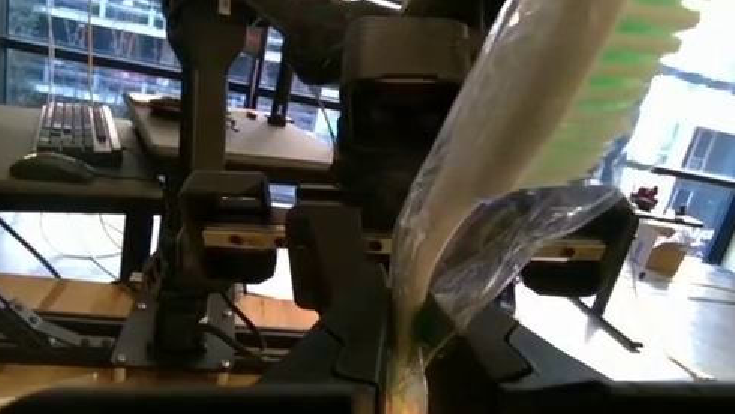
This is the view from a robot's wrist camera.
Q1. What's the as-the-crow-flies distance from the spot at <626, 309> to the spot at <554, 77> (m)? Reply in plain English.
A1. distance from the spot at <626, 309> to the spot at <554, 77> is roughly 3.763 m

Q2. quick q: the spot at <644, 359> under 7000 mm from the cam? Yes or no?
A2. yes

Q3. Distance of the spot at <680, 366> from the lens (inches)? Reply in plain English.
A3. Looking through the camera, the spot at <680, 366> is about 107.1 in away.

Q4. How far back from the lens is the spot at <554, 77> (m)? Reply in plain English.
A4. The z-distance from the camera to the spot at <554, 77> is 0.073 m.

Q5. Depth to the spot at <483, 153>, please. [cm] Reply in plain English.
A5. The depth of the spot at <483, 153> is 8.0 cm.

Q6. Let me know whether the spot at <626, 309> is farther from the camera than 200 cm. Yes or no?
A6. yes

